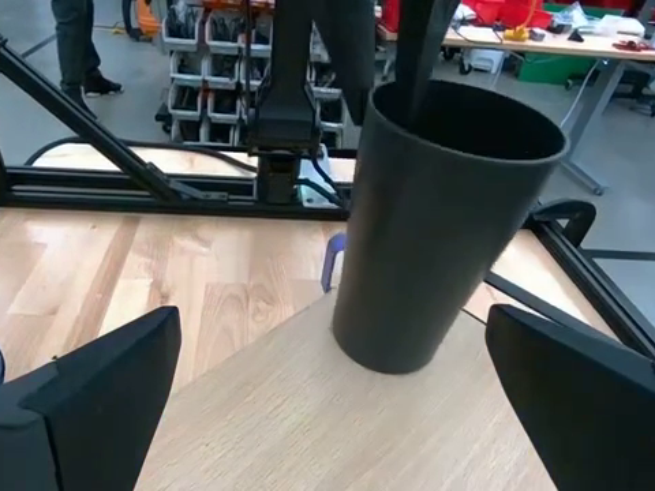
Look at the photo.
(1) how much do we translate the arm in the plane perpendicular to the gripper's axis to target the black cup near [453, 175]
(in cm) Digits only. Positive means right and down.
Solution: [4.4, -2.7]
(2) Estimate how much forward motion is left before the fingertips come level with the black cup near [453, 175]. (in cm) Digits only.
Solution: 5.1
